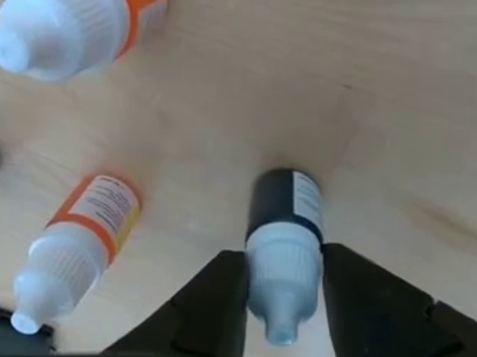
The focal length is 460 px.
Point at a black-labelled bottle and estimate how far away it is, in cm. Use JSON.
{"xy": [283, 208], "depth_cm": 10.6}
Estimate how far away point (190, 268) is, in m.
0.145
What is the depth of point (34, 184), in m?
0.135
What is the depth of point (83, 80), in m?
0.115
